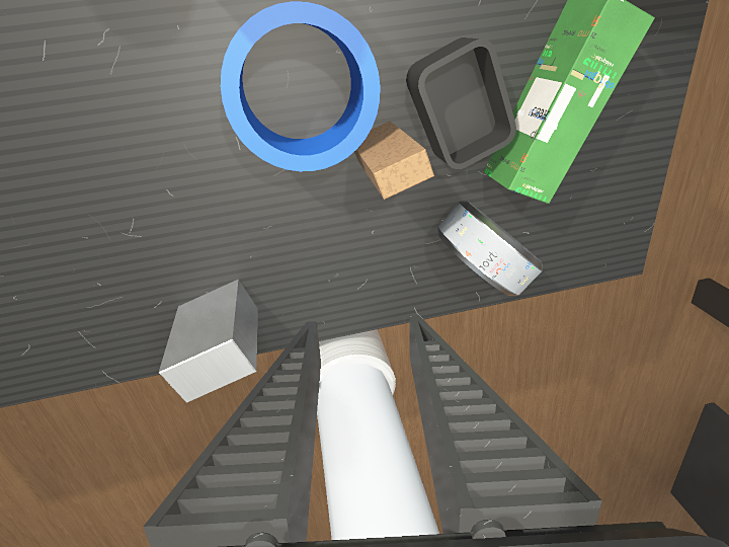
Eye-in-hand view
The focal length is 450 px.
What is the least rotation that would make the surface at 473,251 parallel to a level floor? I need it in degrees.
46
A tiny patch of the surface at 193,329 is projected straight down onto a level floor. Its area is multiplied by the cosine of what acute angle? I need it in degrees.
90
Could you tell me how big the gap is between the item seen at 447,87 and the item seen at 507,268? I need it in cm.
2.7
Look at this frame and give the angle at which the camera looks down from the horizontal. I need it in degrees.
59
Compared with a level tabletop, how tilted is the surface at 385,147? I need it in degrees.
90
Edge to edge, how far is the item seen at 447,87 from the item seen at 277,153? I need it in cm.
3.1
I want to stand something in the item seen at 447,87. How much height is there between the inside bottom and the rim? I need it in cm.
2.6
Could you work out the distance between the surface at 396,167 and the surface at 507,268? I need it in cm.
11.9
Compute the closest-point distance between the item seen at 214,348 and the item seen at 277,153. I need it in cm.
11.5
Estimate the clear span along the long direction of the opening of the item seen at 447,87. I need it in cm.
7.0
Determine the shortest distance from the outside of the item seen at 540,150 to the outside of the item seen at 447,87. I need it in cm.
0.7
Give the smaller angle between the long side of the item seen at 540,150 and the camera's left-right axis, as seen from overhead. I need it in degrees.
69
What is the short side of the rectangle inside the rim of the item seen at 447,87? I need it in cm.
4.9
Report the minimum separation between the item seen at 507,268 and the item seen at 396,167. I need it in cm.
5.9
